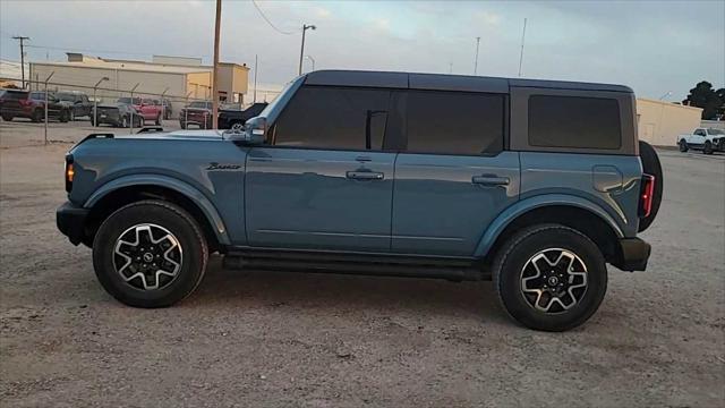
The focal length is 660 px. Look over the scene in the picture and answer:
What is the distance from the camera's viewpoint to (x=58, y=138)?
2431 centimetres

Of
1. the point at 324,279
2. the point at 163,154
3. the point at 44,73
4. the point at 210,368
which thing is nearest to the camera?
the point at 210,368

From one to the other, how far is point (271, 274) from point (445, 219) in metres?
2.08

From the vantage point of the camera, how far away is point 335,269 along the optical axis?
5180mm

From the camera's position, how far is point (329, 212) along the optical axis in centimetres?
512

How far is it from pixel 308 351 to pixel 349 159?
1.52 m

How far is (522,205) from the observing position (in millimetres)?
5094

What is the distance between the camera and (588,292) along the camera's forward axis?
507cm

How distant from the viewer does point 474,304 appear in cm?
580

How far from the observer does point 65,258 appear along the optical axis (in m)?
6.61

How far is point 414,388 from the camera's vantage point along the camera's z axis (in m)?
3.97

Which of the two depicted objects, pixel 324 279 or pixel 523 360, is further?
pixel 324 279

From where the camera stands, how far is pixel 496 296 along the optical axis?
5180 millimetres

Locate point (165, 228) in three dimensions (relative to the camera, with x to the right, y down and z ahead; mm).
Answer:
(-1521, 189, 5090)

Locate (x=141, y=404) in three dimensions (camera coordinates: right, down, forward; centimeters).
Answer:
(-121, 109, 360)

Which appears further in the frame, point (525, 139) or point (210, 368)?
point (525, 139)

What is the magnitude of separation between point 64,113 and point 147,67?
46028mm

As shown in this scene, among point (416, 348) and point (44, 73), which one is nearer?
point (416, 348)

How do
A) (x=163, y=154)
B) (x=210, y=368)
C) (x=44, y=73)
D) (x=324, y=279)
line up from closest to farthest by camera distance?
(x=210, y=368) → (x=163, y=154) → (x=324, y=279) → (x=44, y=73)

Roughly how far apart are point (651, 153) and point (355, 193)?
2600mm

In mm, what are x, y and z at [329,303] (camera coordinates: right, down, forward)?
(-283, 840, 5574)

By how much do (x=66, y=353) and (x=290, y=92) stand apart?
2.53 m

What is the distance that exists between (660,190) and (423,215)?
2102 mm
